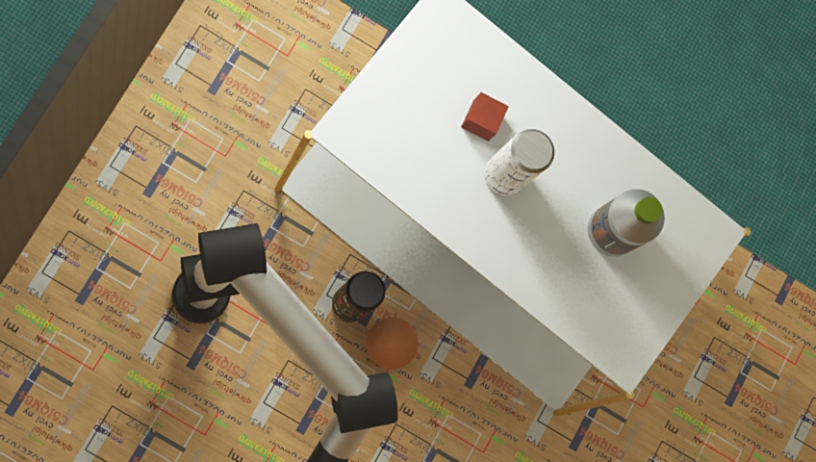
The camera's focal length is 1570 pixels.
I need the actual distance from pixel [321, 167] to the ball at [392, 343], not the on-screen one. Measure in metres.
About 0.28 m.
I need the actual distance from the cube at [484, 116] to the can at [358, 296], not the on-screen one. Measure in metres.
About 0.32 m.
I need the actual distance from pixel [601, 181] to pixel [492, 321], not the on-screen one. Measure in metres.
About 0.34 m.
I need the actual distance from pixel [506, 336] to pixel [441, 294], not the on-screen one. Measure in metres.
About 0.11 m.
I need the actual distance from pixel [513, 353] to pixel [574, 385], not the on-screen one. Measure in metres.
About 0.10 m.
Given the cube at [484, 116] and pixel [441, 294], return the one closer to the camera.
The cube at [484, 116].
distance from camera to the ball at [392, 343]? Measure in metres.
About 2.13 m.
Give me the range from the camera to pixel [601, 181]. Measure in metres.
About 1.97 m.
